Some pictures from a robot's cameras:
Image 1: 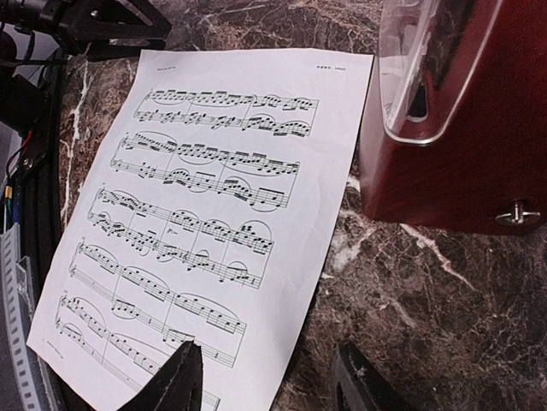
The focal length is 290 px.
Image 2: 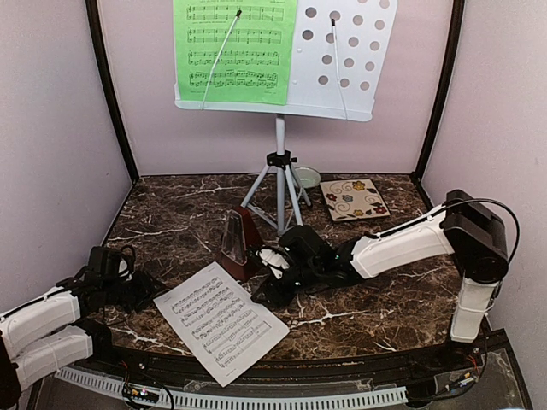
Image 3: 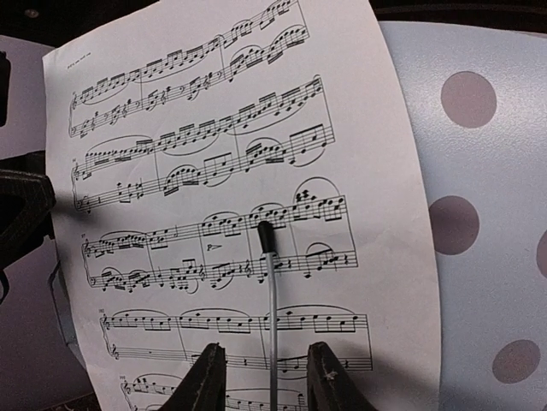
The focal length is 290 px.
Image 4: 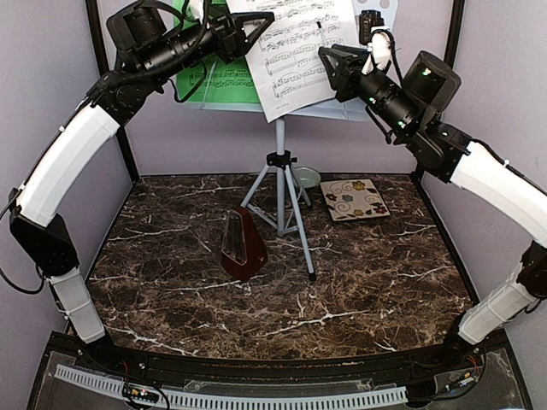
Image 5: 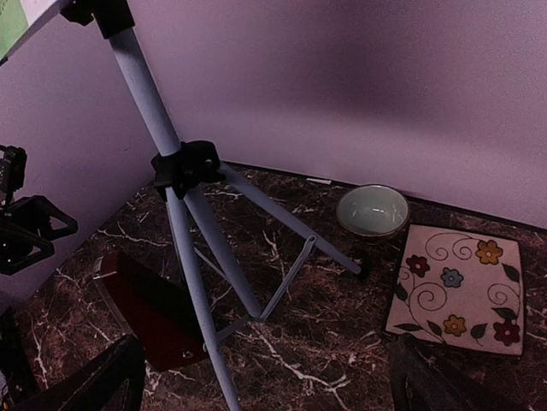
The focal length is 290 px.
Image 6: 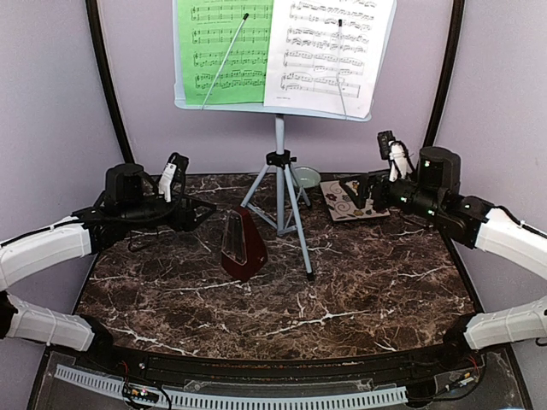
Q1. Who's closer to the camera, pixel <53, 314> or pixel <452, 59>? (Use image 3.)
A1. pixel <452, 59>

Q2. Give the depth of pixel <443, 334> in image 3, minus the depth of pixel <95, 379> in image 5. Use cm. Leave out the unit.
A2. 2.3

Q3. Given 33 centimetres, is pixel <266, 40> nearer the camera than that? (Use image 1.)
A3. Yes.

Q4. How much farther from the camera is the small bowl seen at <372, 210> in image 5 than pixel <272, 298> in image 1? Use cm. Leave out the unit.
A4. 34.1

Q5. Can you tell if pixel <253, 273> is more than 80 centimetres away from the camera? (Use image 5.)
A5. No.

